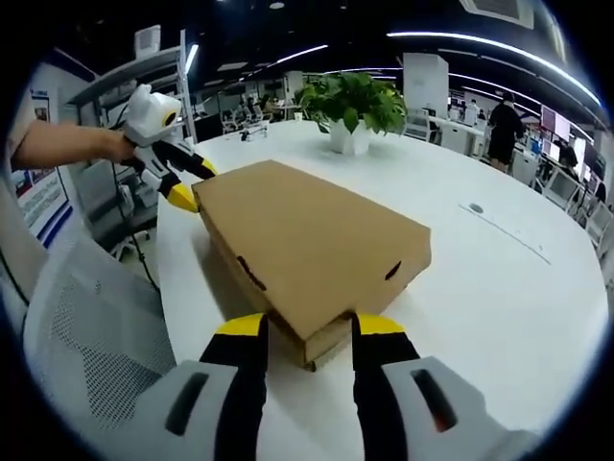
- what depth is the surface at (462,157) at
I need it in centimeters.
- 69.4 centimetres
- For this image, determine the depth of the surface at (342,169). I need it in centimeters.
- 54.6 centimetres
- Judge whether the surface at (422,90) lies more than 700 centimetres away from the camera.
- No
- How far back is the surface at (299,180) relative to the surface at (217,235), as seen by the camera, in centimeters?
- 6.4 centimetres
- distance from camera to the surface at (323,302), in centimeters?
- 10.7 centimetres
- Would the surface at (212,207) be more than 40 centimetres from the camera in this shot?
- No
- Give an estimate of the distance between the surface at (299,180) and the surface at (323,302). I need it in centimeters.
- 17.1 centimetres
- how far between the surface at (212,207) and the surface at (342,169)
I need it in centimeters.
- 42.0 centimetres
